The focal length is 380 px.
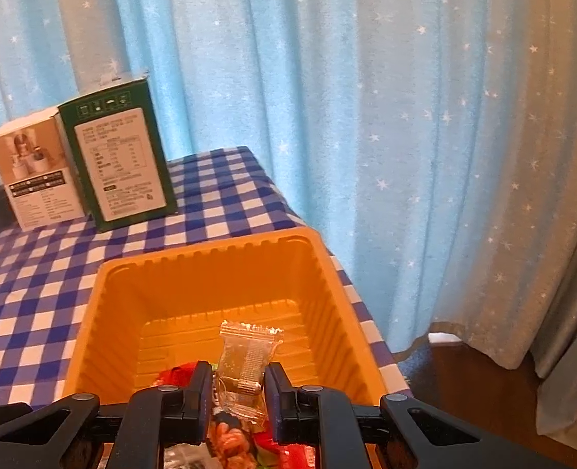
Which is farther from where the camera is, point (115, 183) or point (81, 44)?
point (81, 44)

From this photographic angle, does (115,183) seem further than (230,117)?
No

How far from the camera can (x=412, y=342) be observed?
1178 millimetres

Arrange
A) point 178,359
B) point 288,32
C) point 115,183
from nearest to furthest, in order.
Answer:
point 178,359, point 115,183, point 288,32

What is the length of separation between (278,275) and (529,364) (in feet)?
4.050

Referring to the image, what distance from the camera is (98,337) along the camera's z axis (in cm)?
28.0

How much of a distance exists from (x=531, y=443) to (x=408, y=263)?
72.5 centimetres

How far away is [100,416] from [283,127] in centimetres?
81.8

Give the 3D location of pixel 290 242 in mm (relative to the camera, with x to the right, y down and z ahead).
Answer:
(2, 8, 367)

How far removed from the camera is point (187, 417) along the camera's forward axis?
0.082m

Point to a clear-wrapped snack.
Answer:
(247, 361)

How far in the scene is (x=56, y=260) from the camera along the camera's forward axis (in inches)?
18.75

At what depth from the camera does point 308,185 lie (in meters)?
0.918

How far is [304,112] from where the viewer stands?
32.56 inches

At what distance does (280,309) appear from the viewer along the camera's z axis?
37.6 centimetres

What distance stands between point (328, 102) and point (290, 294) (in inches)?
20.91

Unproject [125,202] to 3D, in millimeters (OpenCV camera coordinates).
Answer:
(-233, -50, 522)

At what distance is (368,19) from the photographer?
67.6cm
